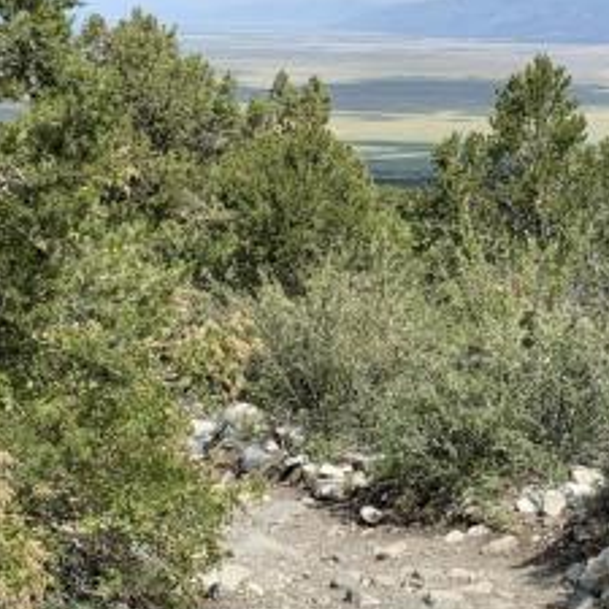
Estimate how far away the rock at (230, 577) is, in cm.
866.4
